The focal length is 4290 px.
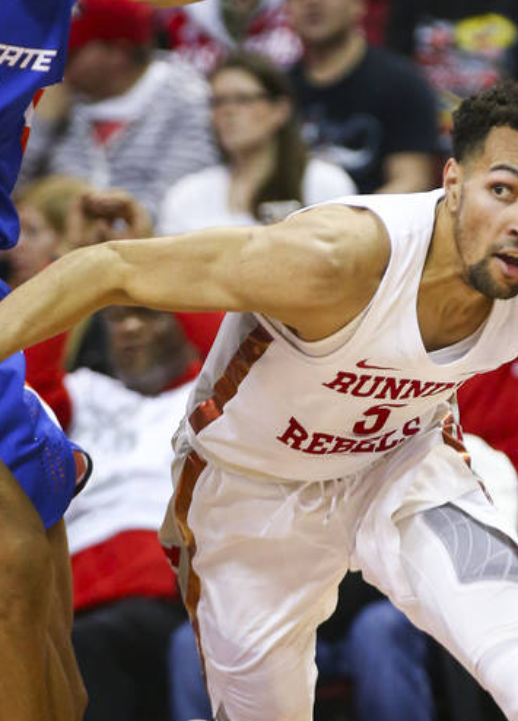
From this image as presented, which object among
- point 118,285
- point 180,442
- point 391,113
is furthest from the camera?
point 391,113

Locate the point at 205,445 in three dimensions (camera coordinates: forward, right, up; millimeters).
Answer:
(8016, -101, -160)

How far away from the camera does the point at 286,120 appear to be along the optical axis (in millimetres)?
13641

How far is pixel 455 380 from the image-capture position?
7335 mm

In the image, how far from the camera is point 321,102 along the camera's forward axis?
15.1 meters

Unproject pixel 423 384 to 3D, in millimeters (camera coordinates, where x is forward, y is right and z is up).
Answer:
(7328, 282, -41)

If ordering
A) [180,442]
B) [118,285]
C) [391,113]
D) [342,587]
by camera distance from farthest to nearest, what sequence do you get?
1. [391,113]
2. [342,587]
3. [180,442]
4. [118,285]

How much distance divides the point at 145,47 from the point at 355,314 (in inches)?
346

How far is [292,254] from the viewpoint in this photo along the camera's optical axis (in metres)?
7.00

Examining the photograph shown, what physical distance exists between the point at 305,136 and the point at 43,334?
821cm

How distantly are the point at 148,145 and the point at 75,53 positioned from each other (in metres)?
0.58

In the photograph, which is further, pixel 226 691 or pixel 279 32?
pixel 279 32

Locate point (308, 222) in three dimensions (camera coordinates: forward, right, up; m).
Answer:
(7.16, 0.08, 0.23)

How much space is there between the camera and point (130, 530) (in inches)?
461

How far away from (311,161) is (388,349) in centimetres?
699

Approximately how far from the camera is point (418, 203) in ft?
24.3

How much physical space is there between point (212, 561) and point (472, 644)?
3.52 feet

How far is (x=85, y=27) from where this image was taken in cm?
1582

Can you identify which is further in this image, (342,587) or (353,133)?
(353,133)

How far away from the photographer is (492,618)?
23.3 feet

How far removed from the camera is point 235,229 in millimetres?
7172

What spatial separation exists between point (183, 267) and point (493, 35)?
8.73 metres
